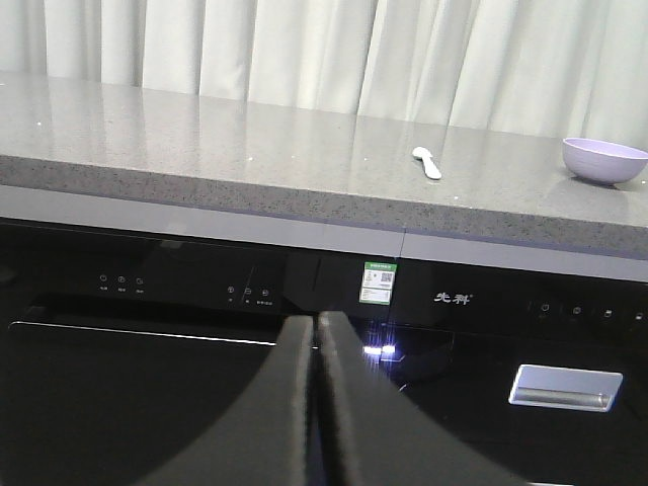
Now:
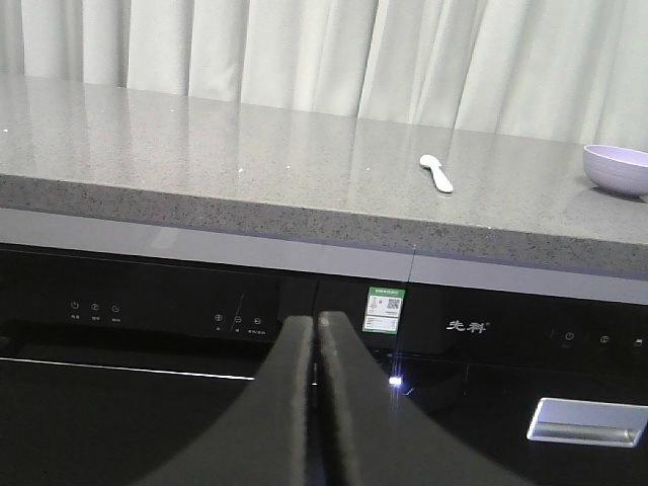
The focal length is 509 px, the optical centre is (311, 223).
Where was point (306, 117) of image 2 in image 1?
[309, 114]
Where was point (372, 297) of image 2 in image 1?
[367, 271]
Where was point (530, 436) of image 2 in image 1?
[511, 401]
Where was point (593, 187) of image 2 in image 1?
[572, 177]
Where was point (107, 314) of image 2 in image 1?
[132, 286]
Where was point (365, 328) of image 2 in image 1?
[361, 299]
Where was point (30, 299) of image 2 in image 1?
[65, 272]
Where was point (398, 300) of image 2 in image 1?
[390, 274]
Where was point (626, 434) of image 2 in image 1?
[599, 400]
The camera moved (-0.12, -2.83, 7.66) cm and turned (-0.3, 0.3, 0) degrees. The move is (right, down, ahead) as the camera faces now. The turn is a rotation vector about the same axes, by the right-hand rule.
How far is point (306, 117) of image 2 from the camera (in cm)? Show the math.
In image 1: (309, 114)
Lens distortion: small
Without the rotation = (309, 114) rotated by (0.3, -0.3, 0) degrees = (306, 111)
Shift in y = 111 - 117 = -6 px, too small to triangulate
Estimated depth ≈ 107.2 cm
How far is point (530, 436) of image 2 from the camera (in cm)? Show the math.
In image 1: (511, 401)
Lens distortion: small
Without the rotation = (511, 401) rotated by (0.3, -0.3, 0) degrees = (508, 398)
Shift in y = 398 - 436 = -38 px
Pixels from centre = 398 - 223 = 175 px
Depth = (focal length * move down - pixels from centre * move ahead) / shift = (509 * (-2.83) - 175 * 7.66) / (-38) = (-1440.47 - 1340.5) / (-38) = -2780.97 / (-38) = 73.2 cm
